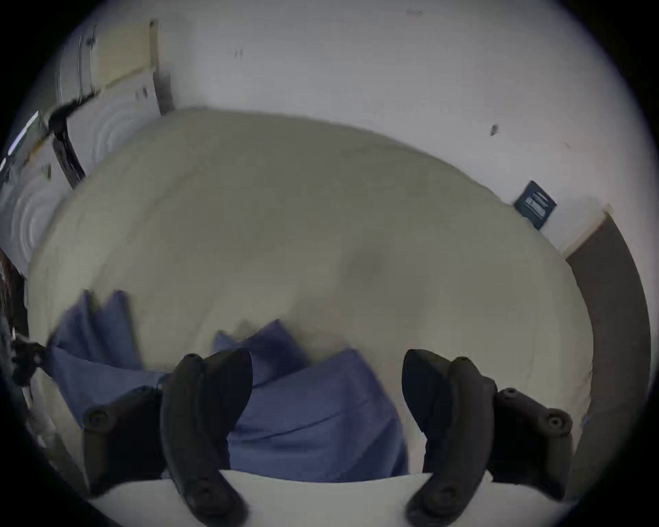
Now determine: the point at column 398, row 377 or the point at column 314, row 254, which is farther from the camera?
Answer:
point at column 314, row 254
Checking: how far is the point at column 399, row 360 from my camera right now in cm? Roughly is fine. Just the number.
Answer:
17
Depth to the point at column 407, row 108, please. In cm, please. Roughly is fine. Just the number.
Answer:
45
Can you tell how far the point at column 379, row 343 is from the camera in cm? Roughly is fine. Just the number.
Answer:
18
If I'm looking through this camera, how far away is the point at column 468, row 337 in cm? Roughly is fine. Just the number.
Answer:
19
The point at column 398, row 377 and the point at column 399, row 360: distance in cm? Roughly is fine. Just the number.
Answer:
2
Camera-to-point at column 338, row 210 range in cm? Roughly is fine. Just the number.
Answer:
27
